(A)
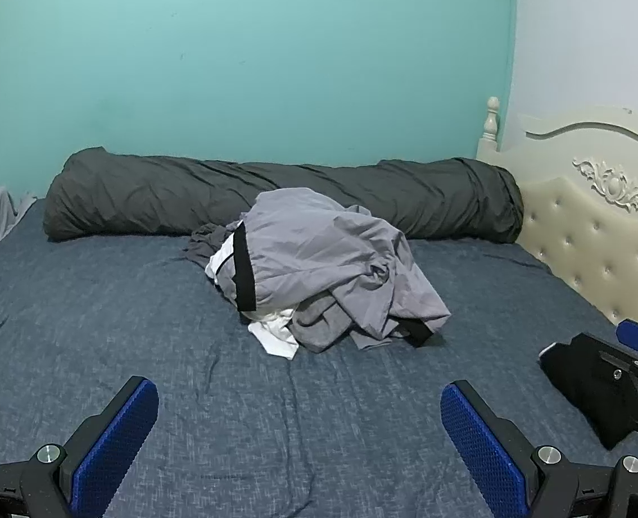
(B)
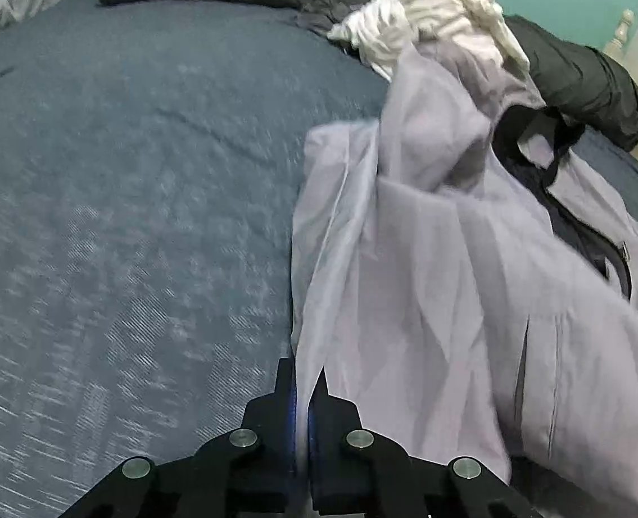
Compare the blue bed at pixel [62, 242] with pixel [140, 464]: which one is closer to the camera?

Pixel [140, 464] is closest.

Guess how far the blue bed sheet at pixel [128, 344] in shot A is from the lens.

Somewhere near 601 millimetres.

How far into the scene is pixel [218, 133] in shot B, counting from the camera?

It's about 276 millimetres away.

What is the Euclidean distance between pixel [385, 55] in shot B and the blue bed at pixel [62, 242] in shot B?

Close to 505 millimetres.

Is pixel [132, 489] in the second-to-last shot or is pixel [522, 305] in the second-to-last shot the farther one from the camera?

That would be pixel [522, 305] in the second-to-last shot.

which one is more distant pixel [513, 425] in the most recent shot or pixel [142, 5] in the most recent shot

I'd go with pixel [142, 5] in the most recent shot.

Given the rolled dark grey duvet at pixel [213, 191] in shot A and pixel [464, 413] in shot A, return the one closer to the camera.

Pixel [464, 413] in shot A sits closer.

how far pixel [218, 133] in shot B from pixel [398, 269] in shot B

The distance is about 201 millimetres.

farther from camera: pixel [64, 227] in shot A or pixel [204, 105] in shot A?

Pixel [204, 105] in shot A, I'd say.

